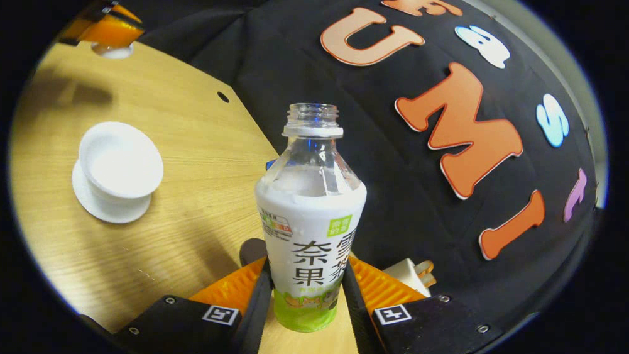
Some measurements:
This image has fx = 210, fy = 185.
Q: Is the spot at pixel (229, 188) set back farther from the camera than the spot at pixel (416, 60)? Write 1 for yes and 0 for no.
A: 0
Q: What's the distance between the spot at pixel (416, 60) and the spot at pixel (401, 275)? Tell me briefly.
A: roughly 68 cm
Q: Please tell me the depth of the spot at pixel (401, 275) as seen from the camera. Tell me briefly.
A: Roughly 38 cm from the viewpoint.
